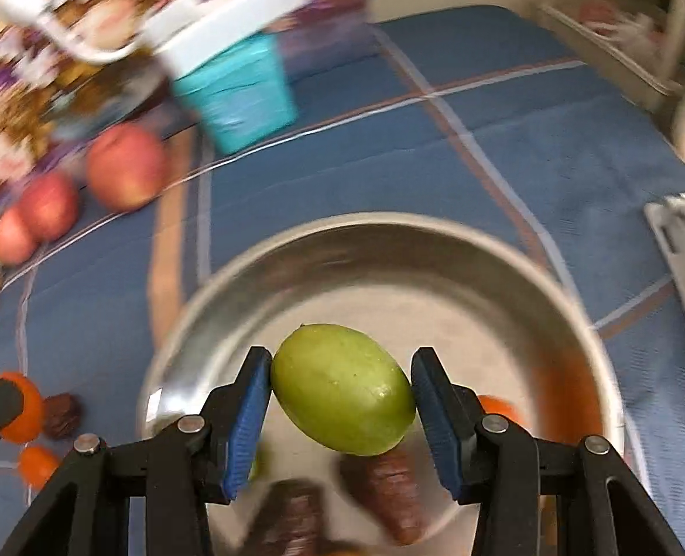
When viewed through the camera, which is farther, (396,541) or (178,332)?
(178,332)

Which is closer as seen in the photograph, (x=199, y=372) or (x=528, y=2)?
(x=199, y=372)

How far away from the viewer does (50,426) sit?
17.9 centimetres

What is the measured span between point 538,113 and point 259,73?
0.718 feet

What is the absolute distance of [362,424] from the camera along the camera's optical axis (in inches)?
3.88

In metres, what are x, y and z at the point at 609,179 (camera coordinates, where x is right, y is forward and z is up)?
(0.188, 0.194, 0.067)

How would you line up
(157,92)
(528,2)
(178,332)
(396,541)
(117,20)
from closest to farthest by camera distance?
1. (396,541)
2. (178,332)
3. (117,20)
4. (157,92)
5. (528,2)

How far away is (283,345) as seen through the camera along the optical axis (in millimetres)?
111

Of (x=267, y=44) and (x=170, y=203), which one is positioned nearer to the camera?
(x=267, y=44)

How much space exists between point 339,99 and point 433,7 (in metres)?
0.218

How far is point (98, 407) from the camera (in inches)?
7.94

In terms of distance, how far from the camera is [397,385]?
0.341 ft

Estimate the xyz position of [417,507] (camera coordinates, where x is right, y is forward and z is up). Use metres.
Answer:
(0.032, 0.129, -0.099)

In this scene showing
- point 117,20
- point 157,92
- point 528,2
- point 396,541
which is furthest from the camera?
point 528,2

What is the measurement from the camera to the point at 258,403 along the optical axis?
0.094 metres

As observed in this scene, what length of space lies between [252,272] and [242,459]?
12.7 cm

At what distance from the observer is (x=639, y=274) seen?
0.534ft

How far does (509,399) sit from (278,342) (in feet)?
0.419

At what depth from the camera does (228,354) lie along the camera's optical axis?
19.3cm

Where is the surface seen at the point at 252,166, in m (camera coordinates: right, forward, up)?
(-0.070, 0.264, 0.087)

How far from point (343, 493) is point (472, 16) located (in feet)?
1.563

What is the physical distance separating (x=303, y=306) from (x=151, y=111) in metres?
0.268

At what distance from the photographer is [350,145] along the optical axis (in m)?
0.252
